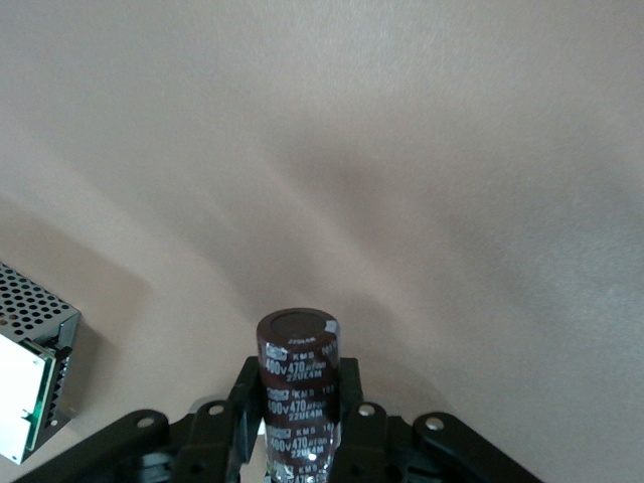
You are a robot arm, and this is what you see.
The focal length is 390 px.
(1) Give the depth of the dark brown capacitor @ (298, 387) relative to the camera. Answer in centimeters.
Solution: 13.7 cm
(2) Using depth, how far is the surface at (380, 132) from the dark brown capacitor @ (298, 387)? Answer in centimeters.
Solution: 10.8 cm
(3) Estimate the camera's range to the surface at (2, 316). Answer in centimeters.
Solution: 21.4 cm
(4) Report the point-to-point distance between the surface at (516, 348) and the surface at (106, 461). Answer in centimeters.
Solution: 17.0 cm
